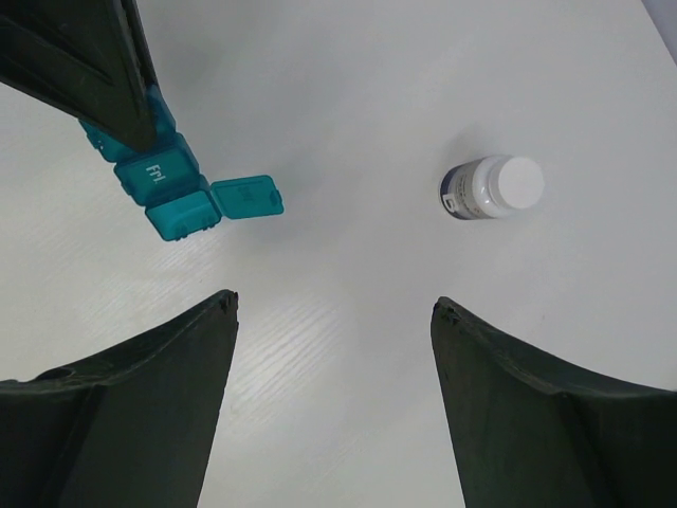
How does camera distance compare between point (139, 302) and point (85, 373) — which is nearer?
point (85, 373)

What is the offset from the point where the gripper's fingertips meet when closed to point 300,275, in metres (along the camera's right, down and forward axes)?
(-0.031, 0.001, 0.206)

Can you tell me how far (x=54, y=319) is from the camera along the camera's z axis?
1.039 feet

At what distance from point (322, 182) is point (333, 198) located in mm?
17

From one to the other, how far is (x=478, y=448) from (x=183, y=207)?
20.3 centimetres

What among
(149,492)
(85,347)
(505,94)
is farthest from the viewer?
(505,94)

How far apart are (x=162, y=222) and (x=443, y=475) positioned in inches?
13.58

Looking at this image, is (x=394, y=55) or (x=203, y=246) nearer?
(x=203, y=246)

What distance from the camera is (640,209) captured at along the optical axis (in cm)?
42.8

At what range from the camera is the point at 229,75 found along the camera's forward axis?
33.4 centimetres

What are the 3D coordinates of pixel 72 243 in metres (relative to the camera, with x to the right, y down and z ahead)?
(-0.206, -0.007, 0.316)

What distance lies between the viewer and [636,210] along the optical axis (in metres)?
0.43

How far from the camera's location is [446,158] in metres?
0.38

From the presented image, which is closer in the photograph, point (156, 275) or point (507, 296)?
point (156, 275)

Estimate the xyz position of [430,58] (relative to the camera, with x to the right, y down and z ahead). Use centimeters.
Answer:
(8.1, -17.5, 37.0)

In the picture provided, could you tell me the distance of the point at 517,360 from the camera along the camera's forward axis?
0.09 meters

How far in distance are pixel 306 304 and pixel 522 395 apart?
0.29m

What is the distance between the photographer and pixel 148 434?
83mm

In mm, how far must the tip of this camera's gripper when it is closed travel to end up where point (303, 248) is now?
208

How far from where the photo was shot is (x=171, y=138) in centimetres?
21.8

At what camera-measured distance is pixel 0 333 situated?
31.0 cm

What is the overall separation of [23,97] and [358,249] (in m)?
0.28

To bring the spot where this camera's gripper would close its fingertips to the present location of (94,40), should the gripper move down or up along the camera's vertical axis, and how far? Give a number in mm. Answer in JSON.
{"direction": "up", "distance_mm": 107}

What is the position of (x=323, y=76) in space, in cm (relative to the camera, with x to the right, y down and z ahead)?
(-1.4, -15.0, 35.0)

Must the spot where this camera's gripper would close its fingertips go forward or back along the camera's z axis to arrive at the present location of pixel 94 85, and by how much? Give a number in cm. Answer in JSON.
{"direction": "forward", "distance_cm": 3.4}

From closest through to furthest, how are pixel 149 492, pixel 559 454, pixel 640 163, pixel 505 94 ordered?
pixel 559 454
pixel 149 492
pixel 505 94
pixel 640 163

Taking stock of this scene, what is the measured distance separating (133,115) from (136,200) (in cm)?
5.2
